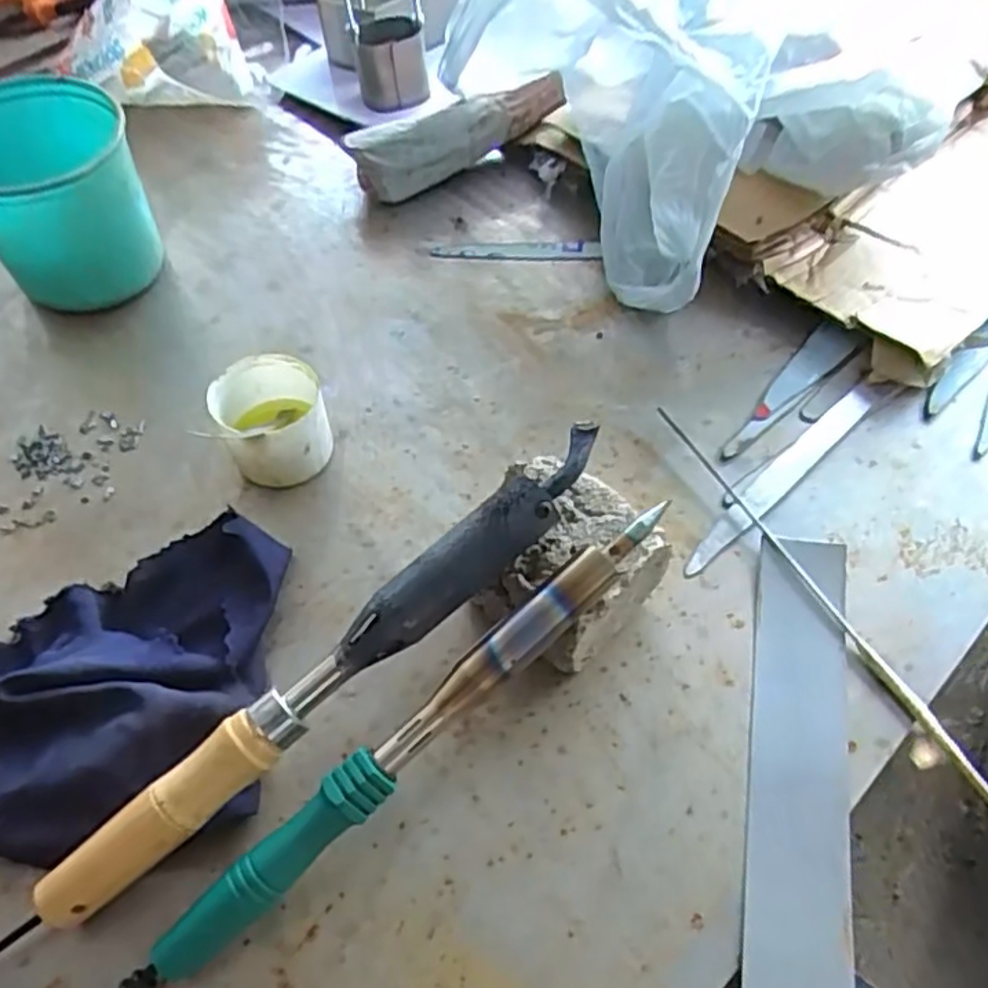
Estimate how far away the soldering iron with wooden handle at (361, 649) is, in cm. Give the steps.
Edges: (41, 922), (595, 439)
True span ≈ 34.9 cm
Span in the image = √((595 − 41)² + (922 − 439)²) = 735 px
Focal length ≈ 790 px
Depth = focal length × true span / span in the image = 790 × 34.9 / 735 = 37.5 cm
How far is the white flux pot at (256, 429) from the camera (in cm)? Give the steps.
Edges: (194, 435), (333, 435)
True span ≈ 8.6 cm
Span in the image = 333 − 194 = 139 px
Depth = focal length × true span / span in the image = 790 × 8.6 / 139 = 48.9 cm
